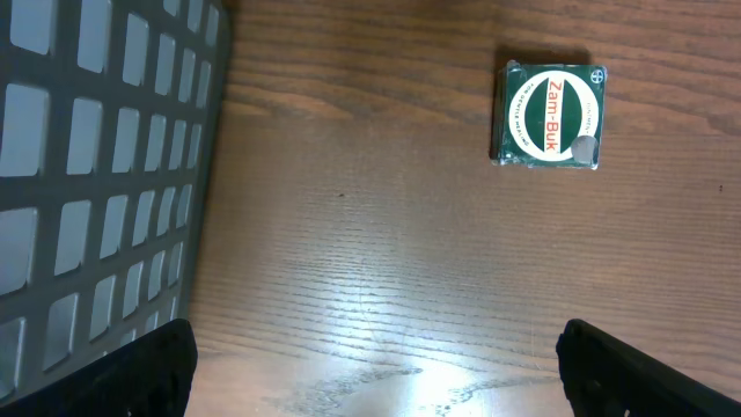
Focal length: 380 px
how much sideways and how much vertical for the gripper to target the green Zam-Buk tin located at (550, 116)
Answer: Needs 4.4 inches to the right and 0.8 inches up to point at the green Zam-Buk tin located at (550, 116).
Along the approach direction, how far is the green Zam-Buk tin located at (550, 116) past the fingertips?
Answer: Estimated 6.5 inches.
